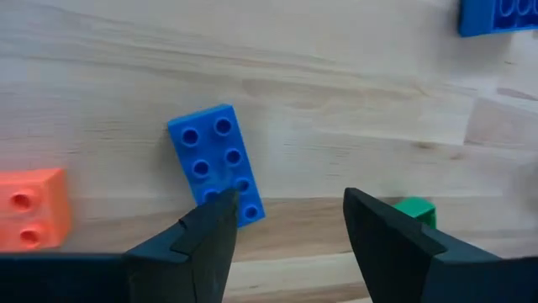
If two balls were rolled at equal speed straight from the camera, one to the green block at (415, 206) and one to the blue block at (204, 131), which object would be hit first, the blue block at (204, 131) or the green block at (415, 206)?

The blue block

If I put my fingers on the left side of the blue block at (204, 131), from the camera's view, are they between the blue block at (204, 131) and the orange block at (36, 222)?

Yes

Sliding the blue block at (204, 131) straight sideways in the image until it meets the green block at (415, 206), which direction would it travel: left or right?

Right

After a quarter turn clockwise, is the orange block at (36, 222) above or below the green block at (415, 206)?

Above

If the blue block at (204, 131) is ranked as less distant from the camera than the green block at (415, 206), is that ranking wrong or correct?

Correct

